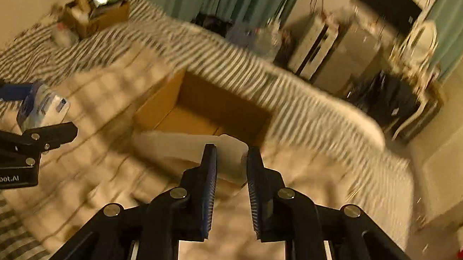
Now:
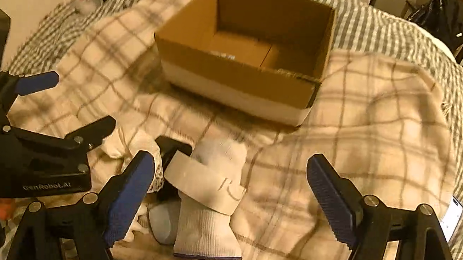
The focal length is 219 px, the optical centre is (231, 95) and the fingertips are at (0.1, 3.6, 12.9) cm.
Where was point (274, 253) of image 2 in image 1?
out of view
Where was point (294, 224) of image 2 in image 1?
out of view
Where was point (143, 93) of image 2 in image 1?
[113, 151]
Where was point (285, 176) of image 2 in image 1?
[220, 232]
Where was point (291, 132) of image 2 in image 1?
[226, 201]
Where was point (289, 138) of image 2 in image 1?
[224, 206]
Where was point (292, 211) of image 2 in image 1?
[223, 256]
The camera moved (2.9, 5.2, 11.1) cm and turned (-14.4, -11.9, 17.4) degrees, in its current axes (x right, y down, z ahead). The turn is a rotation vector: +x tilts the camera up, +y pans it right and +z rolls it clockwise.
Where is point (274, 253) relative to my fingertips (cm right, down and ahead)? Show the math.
Match in image 1: out of view, so can't triangulate
Depth ≈ 17.7 cm
Right of the camera ≈ 4.4 cm
Down from the camera ≈ 16.2 cm
From the fingertips = (right, down, depth) − fingertips = (4.4, 16.2, 17.7) − (0.1, 3.6, 12.9) = (4.3, 12.6, 4.8) cm
Between the fingers? no
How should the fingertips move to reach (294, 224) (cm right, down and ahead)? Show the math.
Match in image 1: out of view, so can't triangulate
Depth ≈ 19.0 cm
Right of the camera ≈ 6.5 cm
Down from the camera ≈ 13.3 cm
From the fingertips = (right, down, depth) − fingertips = (6.5, 13.3, 19.0) − (0.1, 3.6, 12.9) = (6.4, 9.7, 6.1) cm
Between the fingers? no
